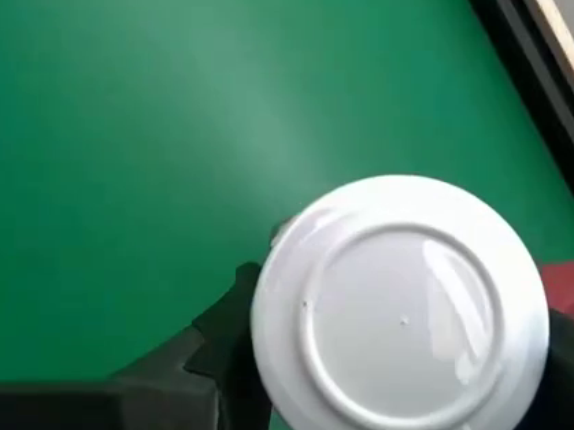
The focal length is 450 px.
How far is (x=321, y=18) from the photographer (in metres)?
0.214

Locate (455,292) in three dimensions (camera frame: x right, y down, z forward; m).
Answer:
(0.025, 0.011, 0.063)

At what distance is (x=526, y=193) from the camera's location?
0.216 meters

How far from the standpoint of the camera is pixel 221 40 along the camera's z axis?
0.693 feet

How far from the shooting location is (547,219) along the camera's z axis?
216 mm

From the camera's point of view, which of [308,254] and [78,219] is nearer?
[308,254]

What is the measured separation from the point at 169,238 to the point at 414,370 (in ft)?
0.525

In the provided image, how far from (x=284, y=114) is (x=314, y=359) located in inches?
6.39

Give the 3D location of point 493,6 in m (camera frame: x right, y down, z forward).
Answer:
(0.104, -0.106, 0.213)

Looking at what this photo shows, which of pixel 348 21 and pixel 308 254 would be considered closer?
pixel 308 254

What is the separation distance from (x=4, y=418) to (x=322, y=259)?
0.042 metres

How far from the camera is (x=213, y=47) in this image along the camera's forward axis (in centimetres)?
21.1

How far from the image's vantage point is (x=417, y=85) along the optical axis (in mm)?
215

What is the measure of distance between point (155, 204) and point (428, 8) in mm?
164

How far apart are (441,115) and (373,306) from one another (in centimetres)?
17.5

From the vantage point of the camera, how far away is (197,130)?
208 millimetres

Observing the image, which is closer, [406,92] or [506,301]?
[506,301]

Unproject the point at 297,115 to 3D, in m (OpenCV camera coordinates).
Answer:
(0.006, -0.047, 0.211)

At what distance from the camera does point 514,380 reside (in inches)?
2.41

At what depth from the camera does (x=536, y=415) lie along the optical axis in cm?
6.9
